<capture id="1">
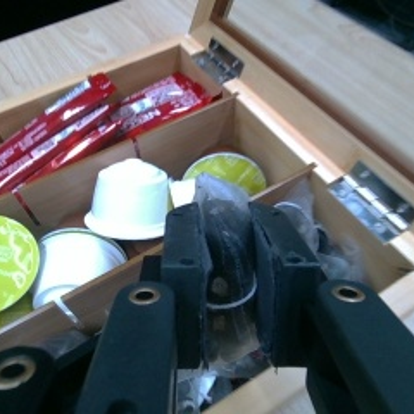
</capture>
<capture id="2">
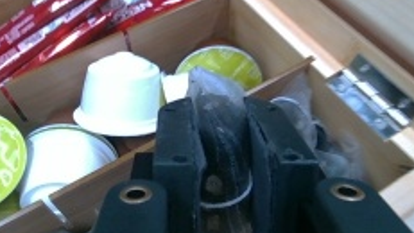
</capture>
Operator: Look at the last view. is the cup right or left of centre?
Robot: Left.
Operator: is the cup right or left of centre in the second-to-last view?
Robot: Left.
